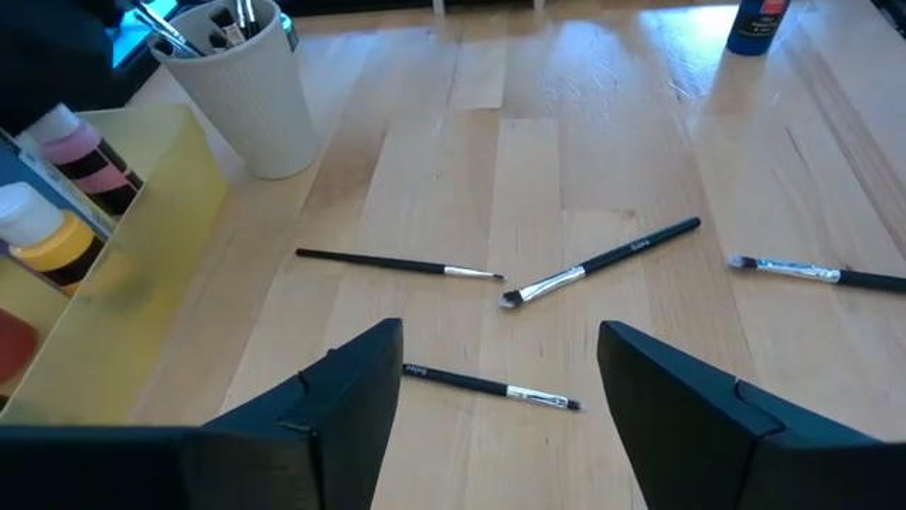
Prompt: Starting above the blue bottle at 746,43, does the gripper need to move right in the image to reach the white cap at 33,218?
Response: no

Prompt: Sweeping your gaze from the left side of the picture, which of the white cap at 33,218 or the blue bottle at 746,43 would you notice later?
Response: the blue bottle

Prompt: Suppose the white cap at 33,218 and the blue bottle at 746,43 traded spots. Would the white cap at 33,218 then be farther from the camera than the blue bottle at 746,43?
Response: yes

